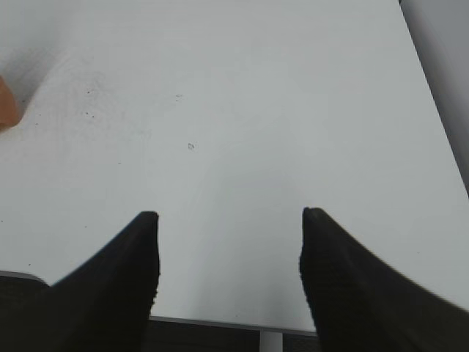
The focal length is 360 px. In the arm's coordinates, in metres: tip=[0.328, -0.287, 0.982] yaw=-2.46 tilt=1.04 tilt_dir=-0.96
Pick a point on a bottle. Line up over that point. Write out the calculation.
Bottle: pixel (6, 106)
Spot straight below the gripper: (199, 344)
Gap right in the picture ≈ -0.215 m
Gap up in the picture ≈ 0.227 m
Picture right, in the arm's axes = (cos(yaw), sin(yaw)) = (cos(-2.46), sin(-2.46)) = (-0.777, -0.630)
Picture up, in the arm's axes = (-sin(yaw), cos(yaw)) = (0.630, -0.777)
Move = gap right × picture right + gap up × picture up = -0.215 × (-0.777, -0.630) + 0.227 × (0.630, -0.777) = (0.310, -0.041) m
Target = tip + move = (0.328, -0.287) + (0.310, -0.041) = (0.638, -0.328) m
Distance to move = √(0.310² + (-0.041)²) = 0.313 m
Already lined up (within 0.02 m)? 0.313 ≥ 0.02, so no
